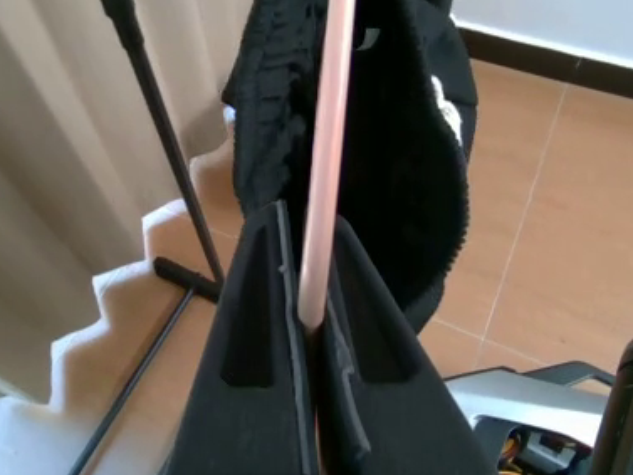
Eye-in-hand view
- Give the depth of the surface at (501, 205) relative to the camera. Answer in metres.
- About 1.5 metres.
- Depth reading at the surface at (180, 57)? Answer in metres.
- About 1.0 metres.
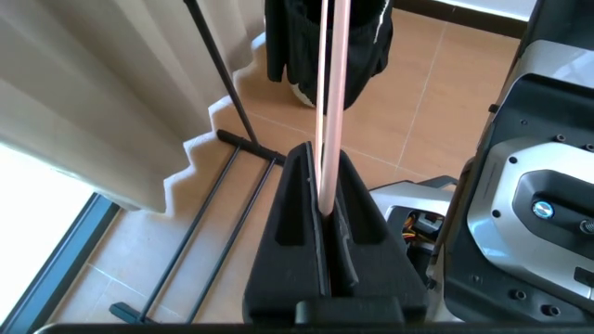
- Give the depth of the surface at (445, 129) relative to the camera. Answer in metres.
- About 1.3 metres.
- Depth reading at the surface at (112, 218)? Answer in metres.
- About 1.2 metres.
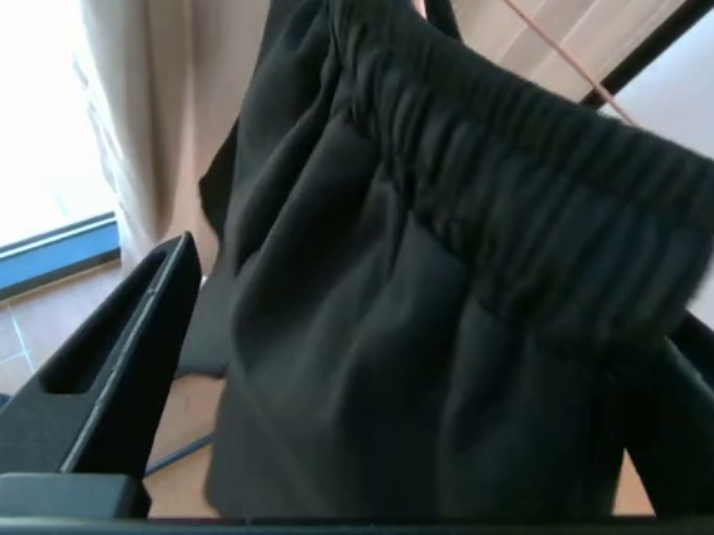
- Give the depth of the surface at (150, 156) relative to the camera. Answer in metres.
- About 0.6 metres.
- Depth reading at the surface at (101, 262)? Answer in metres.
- About 1.2 metres.
